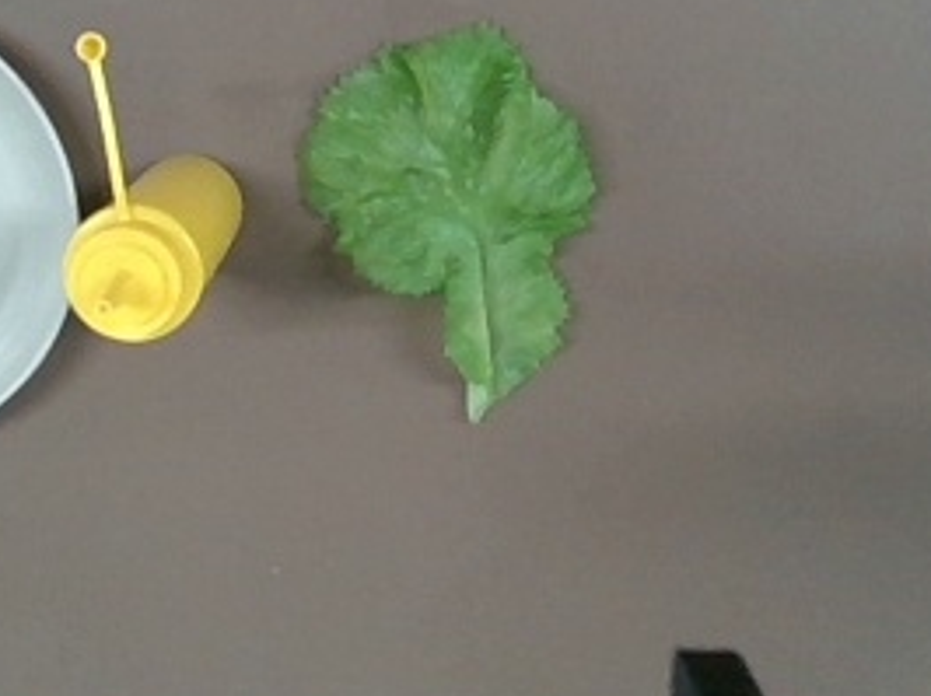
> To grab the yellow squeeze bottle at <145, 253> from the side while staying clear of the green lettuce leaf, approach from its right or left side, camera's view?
left
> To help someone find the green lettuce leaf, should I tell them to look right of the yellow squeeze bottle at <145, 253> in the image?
yes
